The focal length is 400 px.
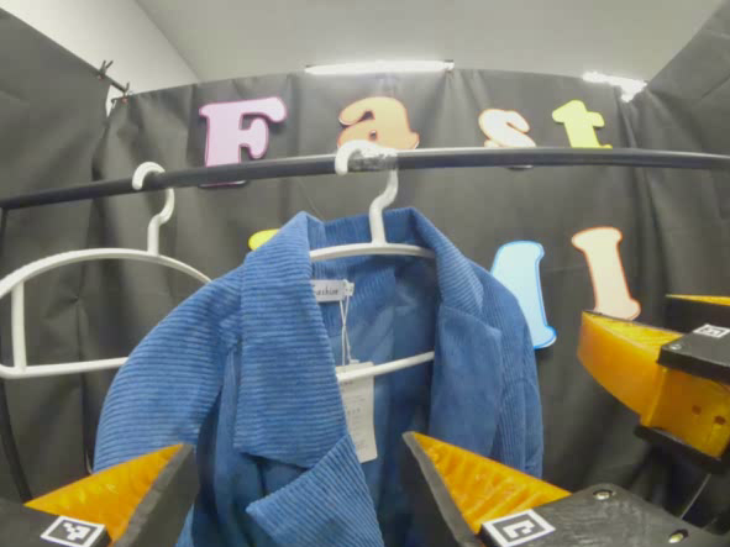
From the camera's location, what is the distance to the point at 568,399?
35.04 inches

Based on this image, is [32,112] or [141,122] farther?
[141,122]

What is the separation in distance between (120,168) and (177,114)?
0.28 metres

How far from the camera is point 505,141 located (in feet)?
3.33

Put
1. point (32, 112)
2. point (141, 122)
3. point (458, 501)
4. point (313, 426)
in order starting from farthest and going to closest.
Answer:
point (141, 122) → point (32, 112) → point (313, 426) → point (458, 501)

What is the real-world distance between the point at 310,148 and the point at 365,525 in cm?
106.0

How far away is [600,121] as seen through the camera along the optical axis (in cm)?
98.1

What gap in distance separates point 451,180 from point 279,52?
2.15 m

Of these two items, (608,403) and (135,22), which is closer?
(608,403)

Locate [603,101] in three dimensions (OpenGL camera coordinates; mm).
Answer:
(803, 585, -989)

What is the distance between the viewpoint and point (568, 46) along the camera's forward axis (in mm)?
2084

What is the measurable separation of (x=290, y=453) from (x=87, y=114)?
134.7 cm

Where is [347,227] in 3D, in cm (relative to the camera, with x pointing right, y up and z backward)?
(-1.3, 3.9, -29.5)

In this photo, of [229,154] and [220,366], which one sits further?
[229,154]

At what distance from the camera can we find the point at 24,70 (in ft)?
2.18

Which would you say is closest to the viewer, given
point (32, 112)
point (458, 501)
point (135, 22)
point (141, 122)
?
point (458, 501)

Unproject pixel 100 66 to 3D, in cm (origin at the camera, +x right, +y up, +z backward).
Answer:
(-96.8, 88.9, -104.3)

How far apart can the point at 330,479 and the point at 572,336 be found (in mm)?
896

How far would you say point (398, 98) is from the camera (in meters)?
1.10

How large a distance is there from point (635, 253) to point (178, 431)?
110.8 centimetres

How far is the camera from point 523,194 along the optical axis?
3.144 feet

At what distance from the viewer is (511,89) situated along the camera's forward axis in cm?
104.9

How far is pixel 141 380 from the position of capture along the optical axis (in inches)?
6.64
